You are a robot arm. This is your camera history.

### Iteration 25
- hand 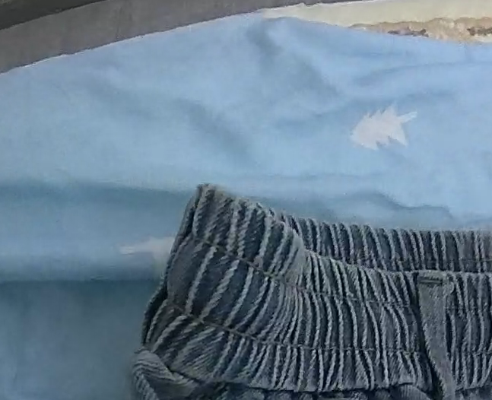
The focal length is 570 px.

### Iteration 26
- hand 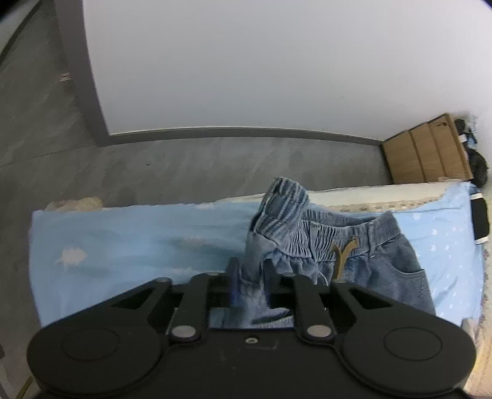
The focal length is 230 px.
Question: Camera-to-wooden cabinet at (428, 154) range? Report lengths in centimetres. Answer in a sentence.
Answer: The camera is 101.6 centimeters from the wooden cabinet at (428, 154).

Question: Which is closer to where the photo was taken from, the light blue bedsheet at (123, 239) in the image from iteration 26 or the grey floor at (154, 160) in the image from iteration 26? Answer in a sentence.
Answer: The light blue bedsheet is nearer the lens.

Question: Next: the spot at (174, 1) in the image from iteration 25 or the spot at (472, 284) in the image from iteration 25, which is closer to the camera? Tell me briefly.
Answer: Closer: the spot at (472, 284) in the image from iteration 25

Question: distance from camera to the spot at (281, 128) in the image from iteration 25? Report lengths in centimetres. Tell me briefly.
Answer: Maybe 26.0 centimeters.

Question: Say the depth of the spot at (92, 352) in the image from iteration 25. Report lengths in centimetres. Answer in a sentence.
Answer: The camera is 20.2 centimeters from the spot at (92, 352) in the image from iteration 25.

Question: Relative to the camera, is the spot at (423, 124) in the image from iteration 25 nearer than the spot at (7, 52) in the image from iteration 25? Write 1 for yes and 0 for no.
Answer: 1

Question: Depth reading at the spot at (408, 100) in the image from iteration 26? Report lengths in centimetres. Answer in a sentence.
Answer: I'd estimate 75.0 centimeters.

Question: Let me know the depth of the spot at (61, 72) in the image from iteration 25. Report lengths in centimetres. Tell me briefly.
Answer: Roughly 24.8 centimeters.

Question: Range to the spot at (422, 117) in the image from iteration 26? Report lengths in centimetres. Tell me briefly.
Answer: Looks like 91.7 centimeters.

